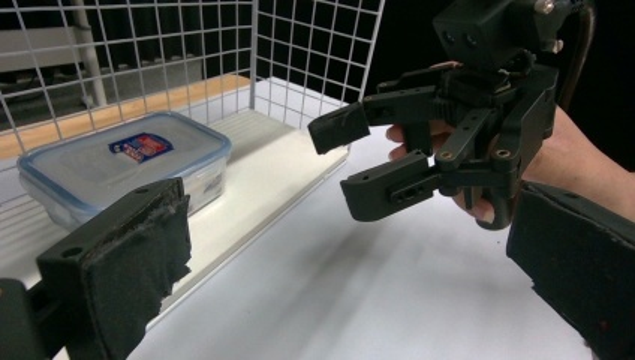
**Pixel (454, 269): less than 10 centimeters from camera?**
no

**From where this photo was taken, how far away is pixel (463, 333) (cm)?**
23.3 centimeters or so.

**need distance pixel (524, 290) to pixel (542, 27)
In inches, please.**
I get 8.5 inches.

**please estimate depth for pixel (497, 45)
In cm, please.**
I'd estimate 16.9 centimeters.

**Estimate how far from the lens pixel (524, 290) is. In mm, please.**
It's 276 millimeters away.

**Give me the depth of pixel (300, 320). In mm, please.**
Approximately 222 millimeters.

